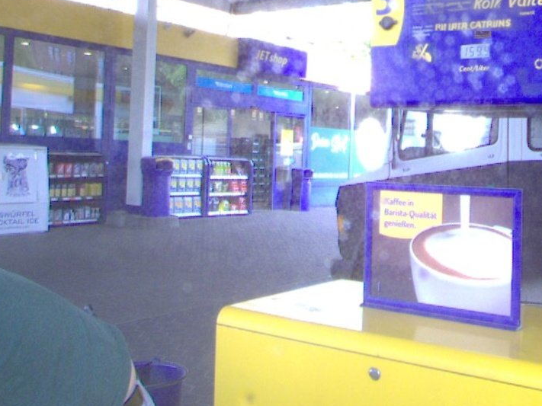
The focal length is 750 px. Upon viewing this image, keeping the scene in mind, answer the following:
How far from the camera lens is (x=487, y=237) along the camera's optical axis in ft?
18.4

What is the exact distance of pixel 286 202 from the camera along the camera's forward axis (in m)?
17.1

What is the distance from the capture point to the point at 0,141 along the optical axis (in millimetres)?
11714

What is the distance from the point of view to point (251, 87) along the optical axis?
52.5 feet

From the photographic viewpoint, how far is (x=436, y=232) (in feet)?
19.3

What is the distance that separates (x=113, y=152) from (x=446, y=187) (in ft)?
28.3

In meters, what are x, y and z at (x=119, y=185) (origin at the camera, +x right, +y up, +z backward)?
(-2.60, 0.33, -13.49)

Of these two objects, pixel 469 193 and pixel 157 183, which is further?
pixel 157 183

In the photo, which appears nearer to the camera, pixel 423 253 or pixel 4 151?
pixel 423 253

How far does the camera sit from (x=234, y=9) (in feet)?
57.7

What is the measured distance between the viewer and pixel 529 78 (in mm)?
1428

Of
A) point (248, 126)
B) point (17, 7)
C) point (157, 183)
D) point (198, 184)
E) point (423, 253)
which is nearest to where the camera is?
point (423, 253)

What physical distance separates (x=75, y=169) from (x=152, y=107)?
1564mm

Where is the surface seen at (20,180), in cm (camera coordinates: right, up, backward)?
(-345, 33, -1098)

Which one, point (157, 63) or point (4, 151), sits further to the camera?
point (157, 63)

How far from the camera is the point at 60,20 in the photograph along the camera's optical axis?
12.2m

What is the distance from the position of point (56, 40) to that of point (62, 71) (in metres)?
5.65

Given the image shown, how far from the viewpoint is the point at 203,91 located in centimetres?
1487

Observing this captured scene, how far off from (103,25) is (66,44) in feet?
2.30

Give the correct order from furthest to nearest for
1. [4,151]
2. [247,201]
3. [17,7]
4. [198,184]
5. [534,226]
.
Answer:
1. [247,201]
2. [198,184]
3. [17,7]
4. [4,151]
5. [534,226]

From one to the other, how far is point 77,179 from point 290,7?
6502mm

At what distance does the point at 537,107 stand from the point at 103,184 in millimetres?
11718

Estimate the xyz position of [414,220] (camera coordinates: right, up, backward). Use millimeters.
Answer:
(1161, -133, -5986)
